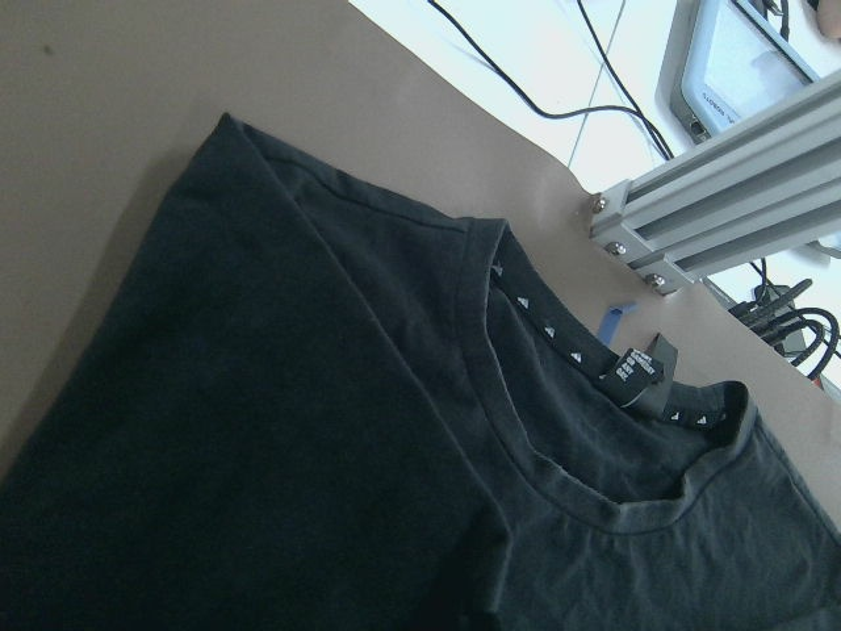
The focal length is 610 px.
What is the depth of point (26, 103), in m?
0.214
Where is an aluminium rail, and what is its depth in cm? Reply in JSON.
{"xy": [716, 184], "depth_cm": 27.8}
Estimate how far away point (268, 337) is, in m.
0.230
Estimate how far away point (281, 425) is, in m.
0.225
